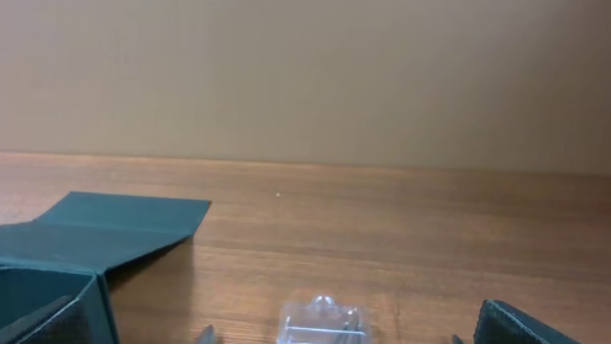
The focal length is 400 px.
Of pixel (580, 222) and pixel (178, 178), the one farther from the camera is pixel (178, 178).
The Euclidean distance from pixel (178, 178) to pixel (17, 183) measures 23.3 cm.
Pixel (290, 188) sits 56.9 cm from the camera.
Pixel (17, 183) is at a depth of 55.9 cm.
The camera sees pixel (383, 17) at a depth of 55.0 cm.
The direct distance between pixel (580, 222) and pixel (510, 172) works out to 14.6 cm.
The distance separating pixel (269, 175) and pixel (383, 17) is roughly 27.3 cm.
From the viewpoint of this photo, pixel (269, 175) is 60.1 cm away.
